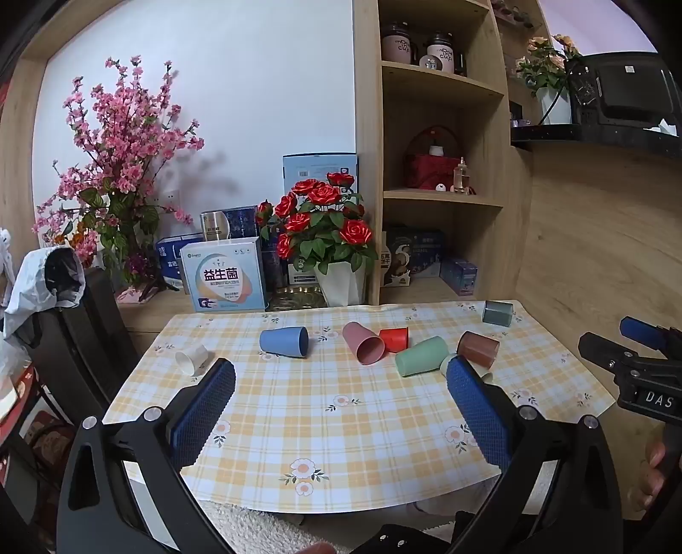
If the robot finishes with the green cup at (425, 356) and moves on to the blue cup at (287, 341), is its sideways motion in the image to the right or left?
left

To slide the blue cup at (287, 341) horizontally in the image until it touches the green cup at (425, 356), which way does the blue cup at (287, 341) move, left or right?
right

